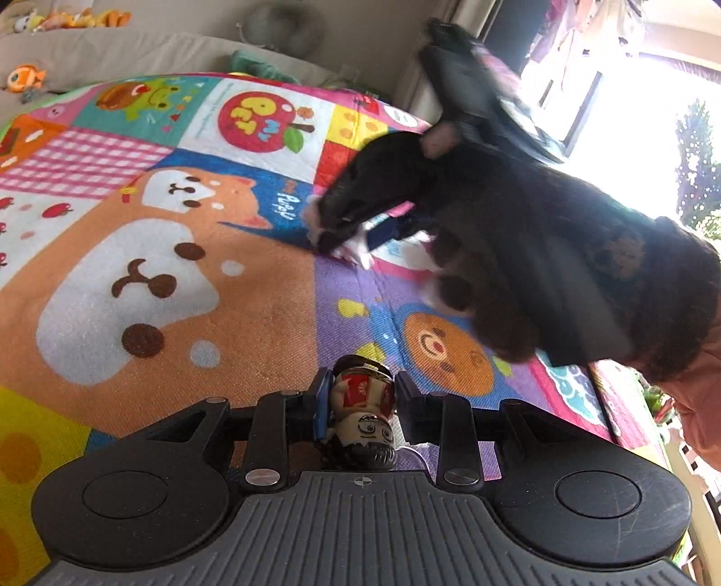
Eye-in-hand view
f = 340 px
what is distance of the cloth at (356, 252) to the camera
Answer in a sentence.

The distance from the camera to the cloth at (356, 252) is 27 cm.

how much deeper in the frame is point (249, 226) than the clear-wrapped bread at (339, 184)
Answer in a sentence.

This photo doesn't show any clear-wrapped bread.

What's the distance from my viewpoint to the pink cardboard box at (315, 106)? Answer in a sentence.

This photo doesn't show any pink cardboard box.

